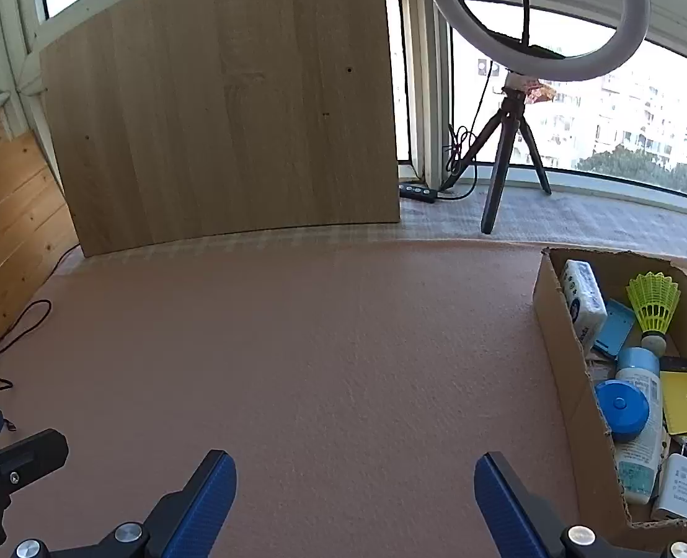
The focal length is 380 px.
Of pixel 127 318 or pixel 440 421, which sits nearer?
pixel 440 421

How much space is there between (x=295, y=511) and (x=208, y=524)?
174mm

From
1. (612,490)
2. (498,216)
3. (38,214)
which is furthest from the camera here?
(38,214)

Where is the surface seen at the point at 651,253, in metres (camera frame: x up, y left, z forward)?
(0.060, -0.424, 0.408)

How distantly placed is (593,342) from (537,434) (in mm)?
98

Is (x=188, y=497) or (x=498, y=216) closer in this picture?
(x=188, y=497)

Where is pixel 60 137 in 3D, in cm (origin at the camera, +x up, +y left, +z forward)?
(27.0, 47.3, 48.9)

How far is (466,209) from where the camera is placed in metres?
0.525

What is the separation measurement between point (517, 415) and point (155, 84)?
23.11 inches

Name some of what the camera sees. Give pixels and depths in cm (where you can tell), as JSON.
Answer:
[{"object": "yellow-green shuttlecock", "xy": [654, 302], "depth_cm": 27.5}, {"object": "wooden board", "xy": [222, 105], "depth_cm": 45.8}, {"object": "ring light", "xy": [536, 5]}, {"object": "light blue case", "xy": [616, 330], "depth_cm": 29.9}, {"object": "blue round lid", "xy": [621, 409], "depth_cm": 20.1}, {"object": "pink cloth", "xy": [353, 371], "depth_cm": 31.8}]

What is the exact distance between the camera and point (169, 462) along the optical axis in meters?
0.263

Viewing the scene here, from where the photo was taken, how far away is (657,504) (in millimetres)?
158

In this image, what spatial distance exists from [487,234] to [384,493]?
35.5 cm

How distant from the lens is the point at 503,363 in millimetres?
304

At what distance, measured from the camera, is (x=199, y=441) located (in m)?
0.276

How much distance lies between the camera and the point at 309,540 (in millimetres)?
205

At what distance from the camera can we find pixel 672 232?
0.468 meters

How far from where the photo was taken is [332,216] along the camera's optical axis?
51.6 cm
